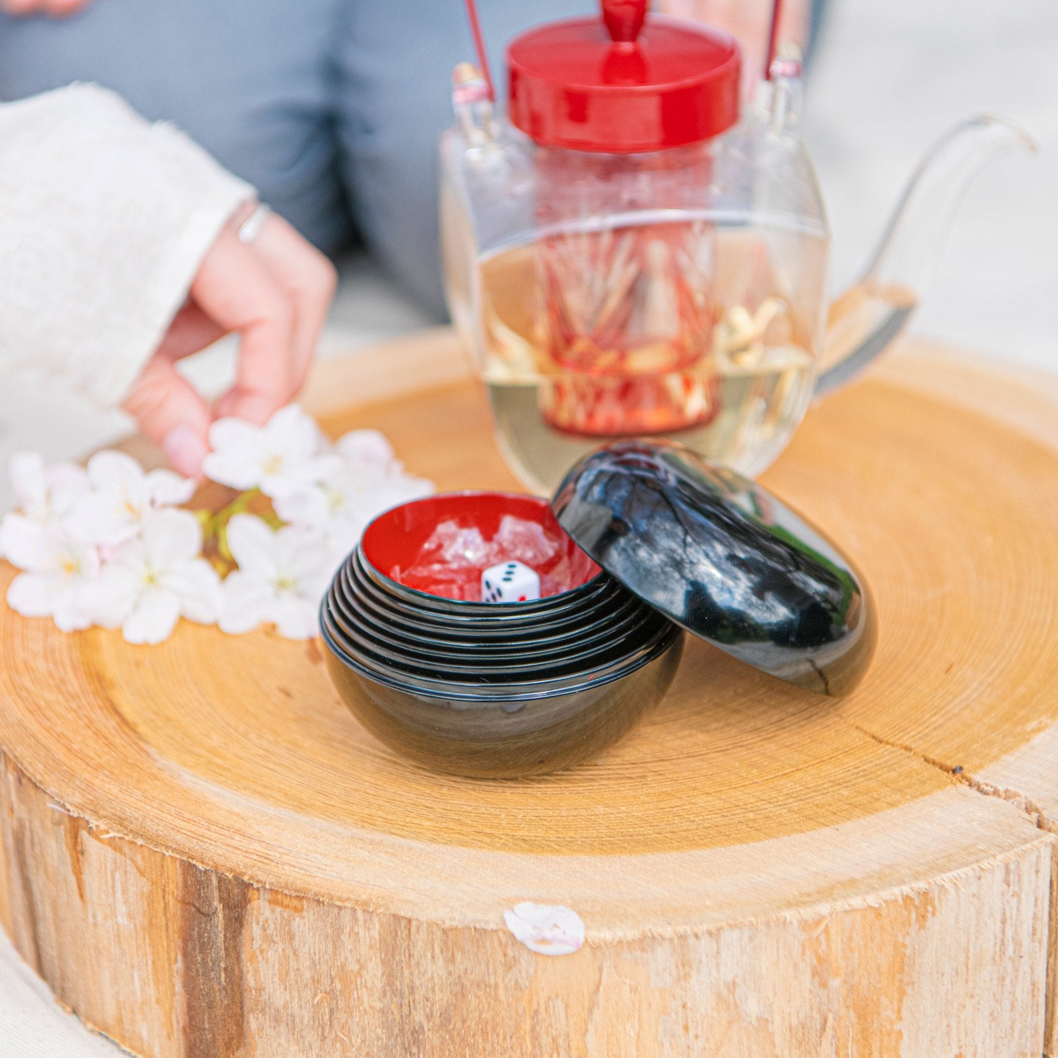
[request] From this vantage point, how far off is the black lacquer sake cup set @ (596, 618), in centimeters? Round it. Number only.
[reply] 43
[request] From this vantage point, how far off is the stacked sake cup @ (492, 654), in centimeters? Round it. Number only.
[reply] 42
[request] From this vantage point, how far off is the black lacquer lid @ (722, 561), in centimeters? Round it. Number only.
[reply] 43
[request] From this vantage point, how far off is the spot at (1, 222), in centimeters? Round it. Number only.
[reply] 54
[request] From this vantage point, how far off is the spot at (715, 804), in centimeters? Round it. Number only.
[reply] 44
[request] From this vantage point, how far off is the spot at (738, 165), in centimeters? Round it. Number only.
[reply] 52
